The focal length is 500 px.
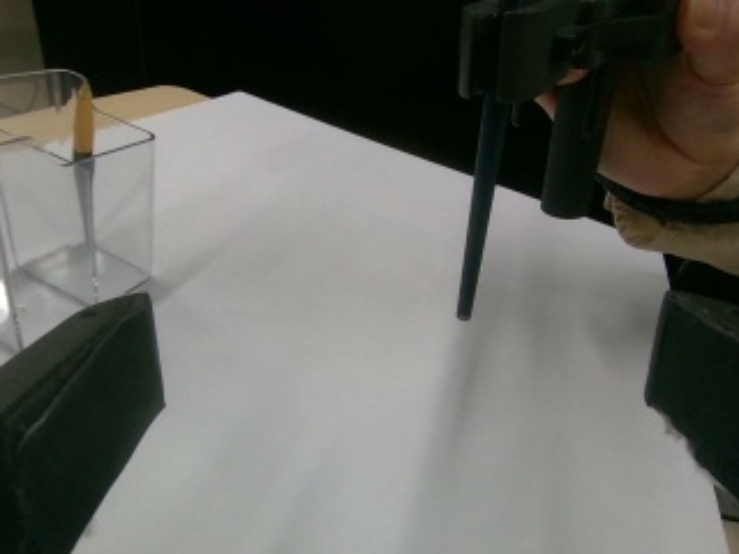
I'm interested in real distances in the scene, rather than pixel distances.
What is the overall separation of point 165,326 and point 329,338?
0.285ft

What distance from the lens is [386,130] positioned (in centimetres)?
86.0

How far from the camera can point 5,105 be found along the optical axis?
0.719 ft

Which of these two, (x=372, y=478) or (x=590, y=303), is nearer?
(x=372, y=478)

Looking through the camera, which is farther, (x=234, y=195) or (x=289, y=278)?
(x=234, y=195)

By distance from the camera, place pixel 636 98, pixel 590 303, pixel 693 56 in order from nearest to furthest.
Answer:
1. pixel 693 56
2. pixel 636 98
3. pixel 590 303

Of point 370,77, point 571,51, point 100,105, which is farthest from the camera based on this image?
point 370,77

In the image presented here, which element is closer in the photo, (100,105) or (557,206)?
(557,206)

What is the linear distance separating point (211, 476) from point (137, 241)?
5.06 inches

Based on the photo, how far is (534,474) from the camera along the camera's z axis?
23.7 cm

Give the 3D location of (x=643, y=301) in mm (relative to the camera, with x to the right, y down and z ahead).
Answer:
(218, 19, 405)

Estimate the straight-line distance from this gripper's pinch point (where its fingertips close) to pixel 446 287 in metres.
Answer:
0.243

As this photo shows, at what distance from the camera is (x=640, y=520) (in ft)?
0.755

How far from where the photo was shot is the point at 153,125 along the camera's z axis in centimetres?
46.0

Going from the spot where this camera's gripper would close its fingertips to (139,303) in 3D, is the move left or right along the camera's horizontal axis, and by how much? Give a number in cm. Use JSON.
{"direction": "left", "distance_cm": 4.2}

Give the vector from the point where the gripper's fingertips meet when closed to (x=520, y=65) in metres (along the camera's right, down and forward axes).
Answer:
(0.034, -0.064, 0.021)

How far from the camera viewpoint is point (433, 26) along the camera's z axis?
758mm

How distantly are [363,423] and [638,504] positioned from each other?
0.440 feet

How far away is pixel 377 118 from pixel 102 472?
33.40 inches

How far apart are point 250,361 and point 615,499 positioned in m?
0.186

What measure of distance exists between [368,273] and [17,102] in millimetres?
215

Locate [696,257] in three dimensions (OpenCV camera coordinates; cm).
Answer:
(19.1, -1.1, 29.7)

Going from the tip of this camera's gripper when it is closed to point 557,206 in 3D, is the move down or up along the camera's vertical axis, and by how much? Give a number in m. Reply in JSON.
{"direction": "up", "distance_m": 0.043}

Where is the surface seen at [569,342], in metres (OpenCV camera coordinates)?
(0.131, 0.043, 0.332)

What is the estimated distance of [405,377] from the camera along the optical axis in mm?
269

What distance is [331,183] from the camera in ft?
1.464

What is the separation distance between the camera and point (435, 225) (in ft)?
1.400
